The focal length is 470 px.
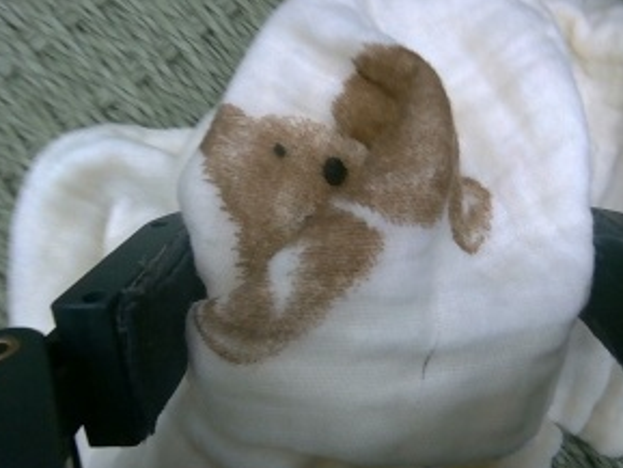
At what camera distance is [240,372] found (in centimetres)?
7.9

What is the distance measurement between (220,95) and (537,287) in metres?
0.092

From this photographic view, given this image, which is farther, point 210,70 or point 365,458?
point 210,70

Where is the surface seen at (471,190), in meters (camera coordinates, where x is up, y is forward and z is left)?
(0.008, 0.082, -0.029)

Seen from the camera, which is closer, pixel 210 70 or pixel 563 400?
pixel 563 400

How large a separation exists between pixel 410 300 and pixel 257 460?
0.042 meters

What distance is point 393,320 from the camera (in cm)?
7.4

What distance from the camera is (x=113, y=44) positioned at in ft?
0.428

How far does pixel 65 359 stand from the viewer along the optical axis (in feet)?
0.239

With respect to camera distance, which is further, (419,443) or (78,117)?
(78,117)

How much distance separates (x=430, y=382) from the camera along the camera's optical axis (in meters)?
0.076

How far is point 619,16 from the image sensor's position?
96mm

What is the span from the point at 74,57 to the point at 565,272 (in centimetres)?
13.1

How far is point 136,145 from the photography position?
12.3cm

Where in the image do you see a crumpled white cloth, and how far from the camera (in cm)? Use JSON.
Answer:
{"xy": [410, 307], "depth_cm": 7.5}

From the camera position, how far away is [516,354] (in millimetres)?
77

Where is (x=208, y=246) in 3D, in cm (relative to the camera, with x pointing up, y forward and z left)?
(-0.2, 8.5, 1.8)
